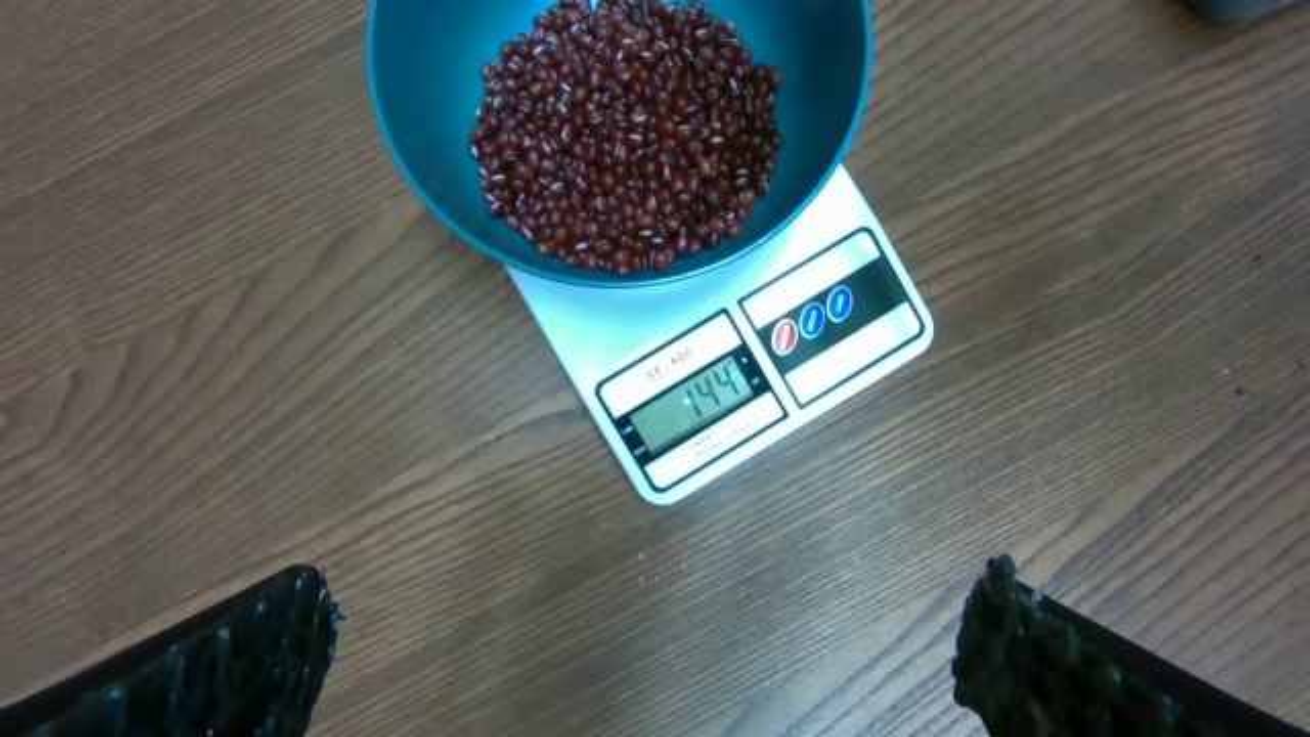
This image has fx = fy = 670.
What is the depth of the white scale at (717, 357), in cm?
29.8
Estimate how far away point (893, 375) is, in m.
0.310
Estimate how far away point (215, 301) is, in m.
0.316
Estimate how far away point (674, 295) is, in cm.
29.1
